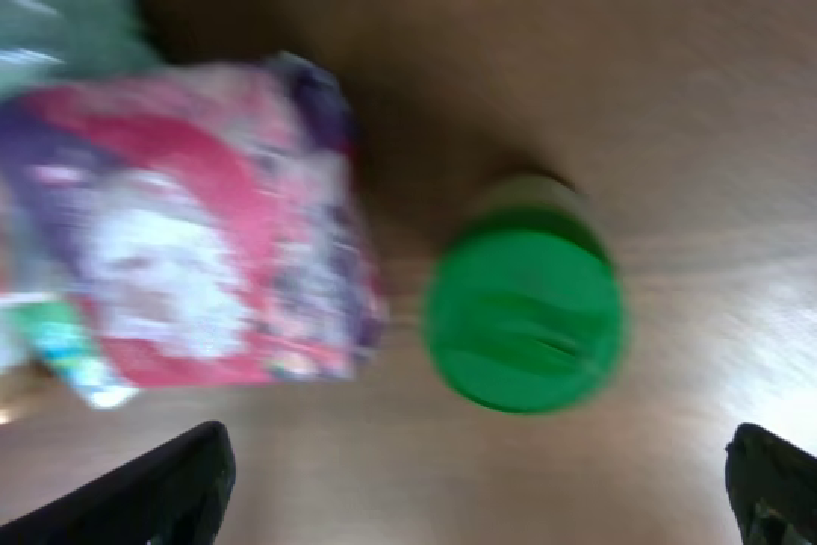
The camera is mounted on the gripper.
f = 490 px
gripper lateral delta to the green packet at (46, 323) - 22 centimetres to the left
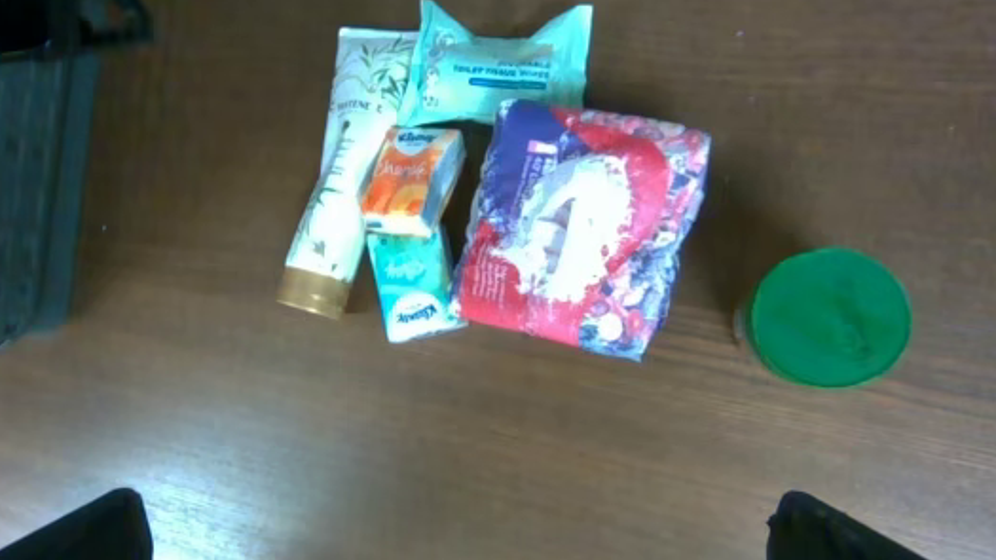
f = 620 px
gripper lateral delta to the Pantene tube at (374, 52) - 6 centimetres to the left
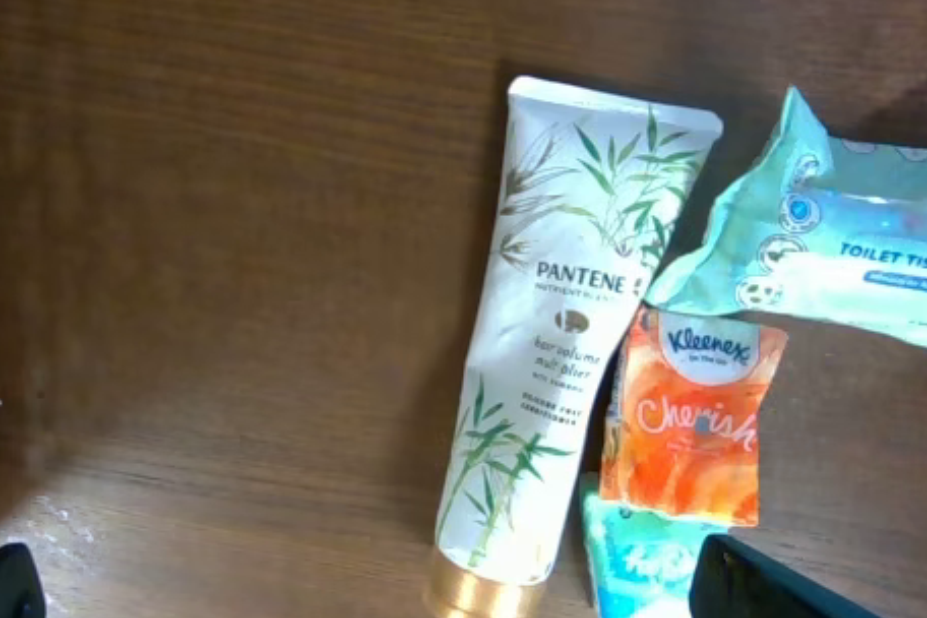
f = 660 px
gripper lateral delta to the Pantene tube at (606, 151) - 8 centimetres to the right
